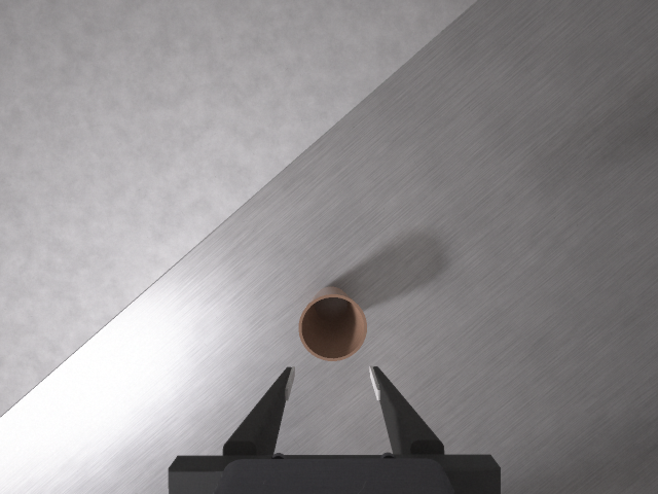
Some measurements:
**How far does the camera sit from the cup seen at (332, 325)?**
0.322 metres

**Does the gap between the lens and the spot at (108, 32) exceed 2.1 metres? True or false?**
false

**what depth is the spot at (257, 236) at**
0.328 metres

**Tell me how far into the scene the spot at (17, 307) sits, measured from the camera.**
1.034 metres

**is the spot at (98, 181) more distant from the lens than the spot at (313, 254)
True or false?**
true

**How far from the camera would you say the spot at (227, 371) is?**
0.339 metres

**Judging from the image, how far is the spot at (98, 181) from the cup seen at (332, 325)?**
1.187 metres

**How far back from the lens is the spot at (5, 473)?**
0.344 metres

